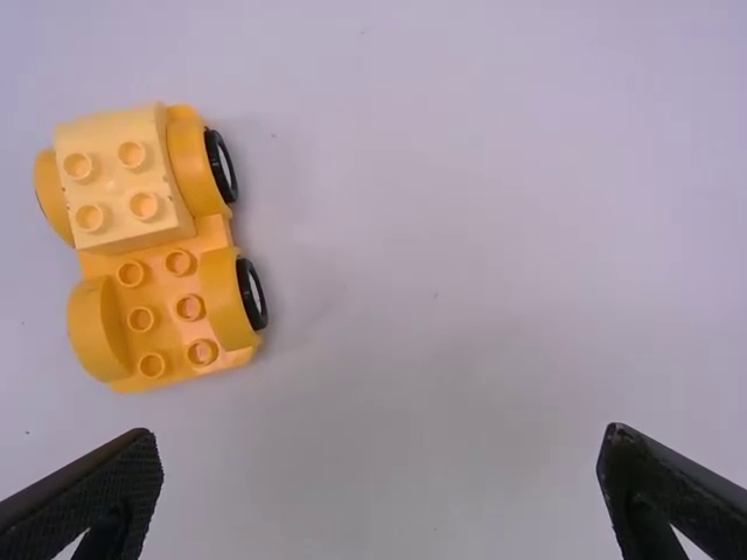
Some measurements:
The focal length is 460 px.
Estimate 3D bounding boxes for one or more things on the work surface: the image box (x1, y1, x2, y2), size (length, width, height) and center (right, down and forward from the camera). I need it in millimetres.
yellow toy car: [34, 103, 267, 392]; [91, 58, 41]; [-73, -11, 158] mm

